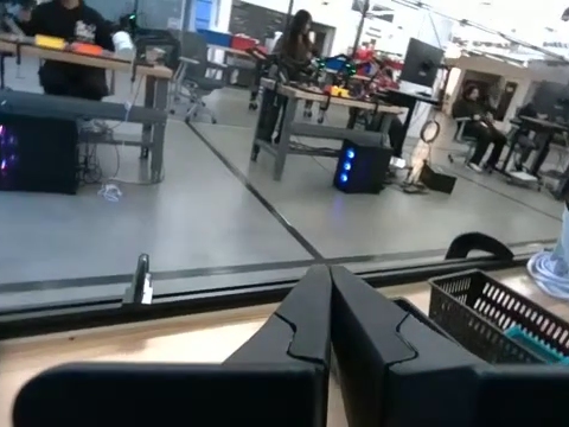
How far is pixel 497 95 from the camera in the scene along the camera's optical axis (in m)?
4.430

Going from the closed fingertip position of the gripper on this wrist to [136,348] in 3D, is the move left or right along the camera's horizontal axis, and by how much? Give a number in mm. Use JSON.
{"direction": "left", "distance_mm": 151}

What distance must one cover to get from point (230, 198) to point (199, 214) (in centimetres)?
42.6

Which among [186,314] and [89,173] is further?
[89,173]

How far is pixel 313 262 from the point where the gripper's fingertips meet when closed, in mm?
2353

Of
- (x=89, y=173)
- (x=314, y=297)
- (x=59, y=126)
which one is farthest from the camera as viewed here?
(x=89, y=173)

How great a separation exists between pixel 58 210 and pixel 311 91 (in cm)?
213.7

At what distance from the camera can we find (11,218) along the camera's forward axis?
7.526 ft

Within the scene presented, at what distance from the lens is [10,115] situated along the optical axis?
2339 mm

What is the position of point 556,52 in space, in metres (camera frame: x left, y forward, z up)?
(-3.003, 4.166, 1.772)

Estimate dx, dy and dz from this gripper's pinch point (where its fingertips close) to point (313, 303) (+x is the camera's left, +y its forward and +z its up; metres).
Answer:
(0.005, -0.031, 0.002)

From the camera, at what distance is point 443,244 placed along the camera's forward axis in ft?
10.024

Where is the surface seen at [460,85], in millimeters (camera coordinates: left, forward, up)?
(-2047, 4424, 1481)

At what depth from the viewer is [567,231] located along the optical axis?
586 millimetres

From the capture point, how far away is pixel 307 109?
3.774 metres

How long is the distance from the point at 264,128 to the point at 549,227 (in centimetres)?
312.9

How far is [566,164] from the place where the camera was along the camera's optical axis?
428.8cm

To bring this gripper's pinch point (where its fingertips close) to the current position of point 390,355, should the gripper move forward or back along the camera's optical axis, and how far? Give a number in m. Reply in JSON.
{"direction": "back", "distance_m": 0.051}

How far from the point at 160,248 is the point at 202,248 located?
0.241 meters

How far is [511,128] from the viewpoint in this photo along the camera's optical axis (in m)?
4.432

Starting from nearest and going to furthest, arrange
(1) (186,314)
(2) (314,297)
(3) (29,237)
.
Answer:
(2) (314,297) < (1) (186,314) < (3) (29,237)

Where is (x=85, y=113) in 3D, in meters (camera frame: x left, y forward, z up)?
(1.301, 2.519, 0.656)

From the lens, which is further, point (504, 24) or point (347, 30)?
point (504, 24)

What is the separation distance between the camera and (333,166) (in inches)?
183.49

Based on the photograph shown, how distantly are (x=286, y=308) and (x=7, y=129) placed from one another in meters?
2.904

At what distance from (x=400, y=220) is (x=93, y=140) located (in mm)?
2528

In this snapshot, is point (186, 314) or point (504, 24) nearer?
point (186, 314)
